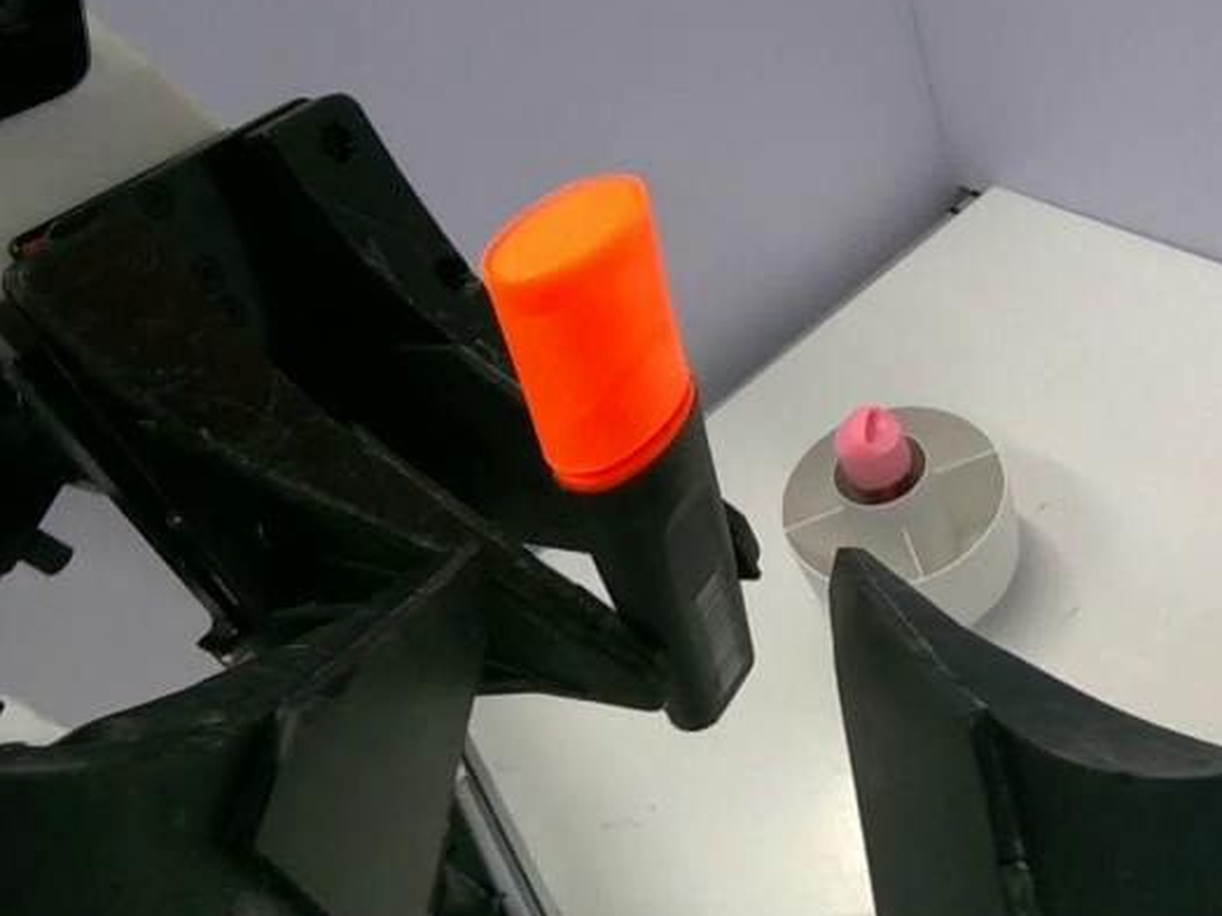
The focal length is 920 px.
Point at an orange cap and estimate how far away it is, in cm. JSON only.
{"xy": [573, 276], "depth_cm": 10.5}
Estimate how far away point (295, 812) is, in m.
0.08
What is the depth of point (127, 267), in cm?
14.7
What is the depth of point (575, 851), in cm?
62.5
